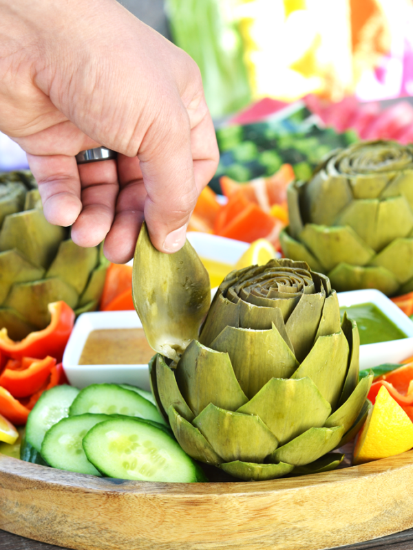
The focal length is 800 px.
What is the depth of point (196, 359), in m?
0.340
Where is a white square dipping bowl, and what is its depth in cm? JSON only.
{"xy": [102, 370], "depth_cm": 42.3}
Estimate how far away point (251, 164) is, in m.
0.748
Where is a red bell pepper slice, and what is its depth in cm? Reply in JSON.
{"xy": [47, 385], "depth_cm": 43.8}
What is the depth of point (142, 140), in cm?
32.9
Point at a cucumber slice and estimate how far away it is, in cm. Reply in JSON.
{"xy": [138, 452], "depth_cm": 35.9}
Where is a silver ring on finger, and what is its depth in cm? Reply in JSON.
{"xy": [95, 155], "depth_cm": 40.7}
